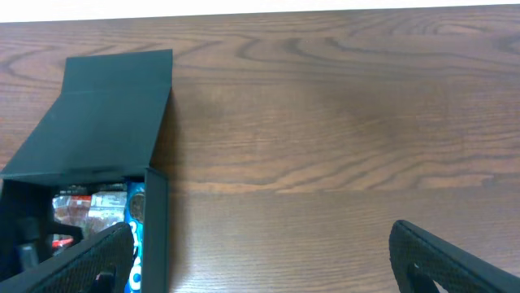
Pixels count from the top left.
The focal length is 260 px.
Query: How far do the fingertips need to slide left or right to match up with the blue packet? Round it. Spell it out.
Result: Left: seventeen centimetres.
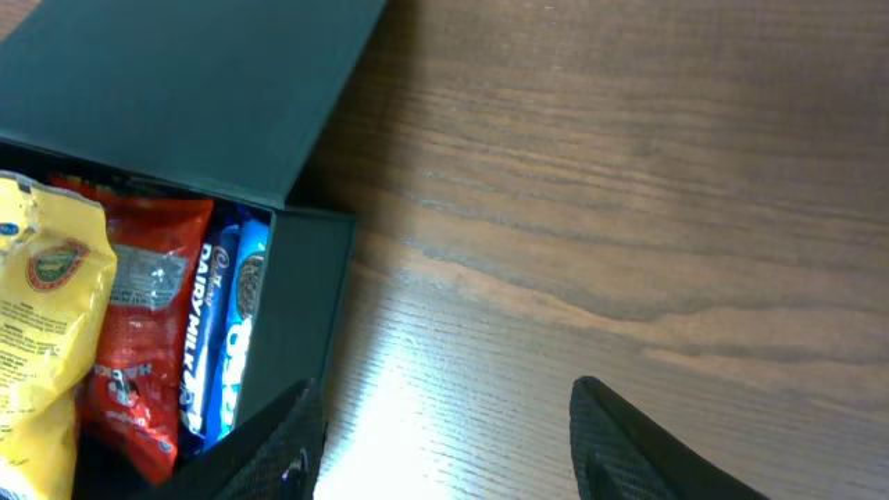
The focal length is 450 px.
Query: How far do the fingertips need to slide left or right to match up with the lid? Round it. Spell it out.
Result: Left: thirteen centimetres.
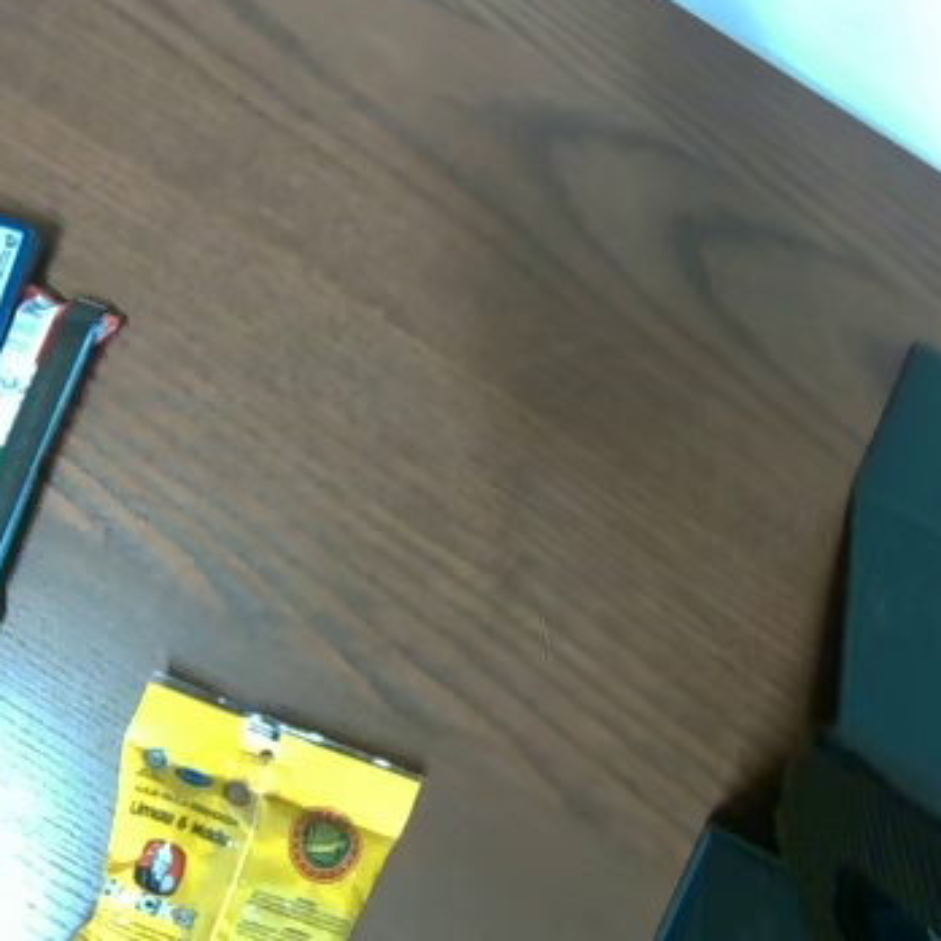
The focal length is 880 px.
Query: How far do the fingertips need to slide left or right to match up with the yellow packet? Round it. Spell it out.
Result: Left: four centimetres.
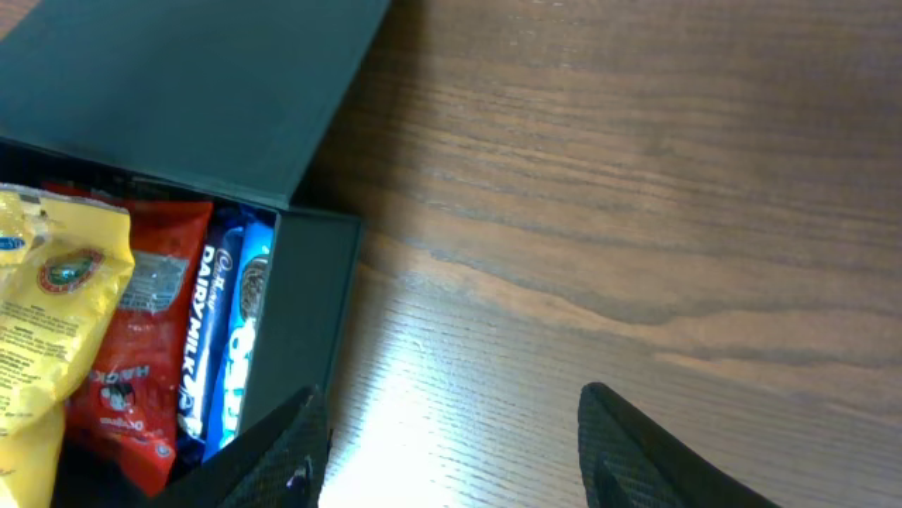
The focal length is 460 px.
Query: How far do the fingertips need to slide left or right to match up with the blue packet seen at (220,256)? Round it. Spell it out.
Result: Left: twelve centimetres.
